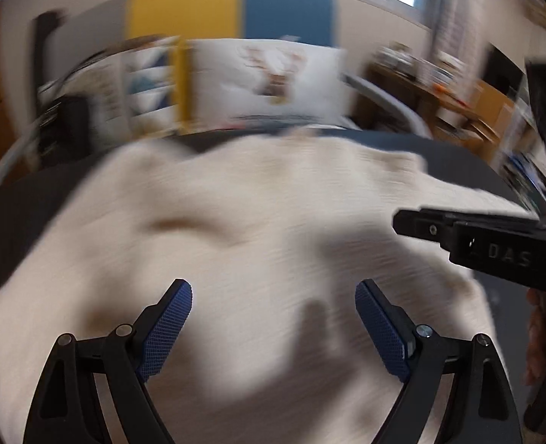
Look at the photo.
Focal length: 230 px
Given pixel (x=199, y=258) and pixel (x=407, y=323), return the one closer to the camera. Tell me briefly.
It looks like pixel (x=407, y=323) is nearer.
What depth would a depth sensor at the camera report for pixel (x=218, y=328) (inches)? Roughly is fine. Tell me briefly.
Looks like 5 inches.
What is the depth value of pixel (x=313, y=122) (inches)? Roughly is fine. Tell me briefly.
The camera is 27 inches from pixel (x=313, y=122).
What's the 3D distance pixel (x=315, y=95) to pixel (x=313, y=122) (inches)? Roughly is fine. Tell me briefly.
Straight line: 4 inches.
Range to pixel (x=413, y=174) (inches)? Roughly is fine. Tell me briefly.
Approximately 10 inches.
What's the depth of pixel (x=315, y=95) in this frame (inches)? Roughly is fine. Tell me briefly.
I'd estimate 25 inches.
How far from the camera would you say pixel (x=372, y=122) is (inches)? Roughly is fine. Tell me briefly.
Estimated at 44 inches.
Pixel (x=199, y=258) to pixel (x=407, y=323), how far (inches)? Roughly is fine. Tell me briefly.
5 inches or so.
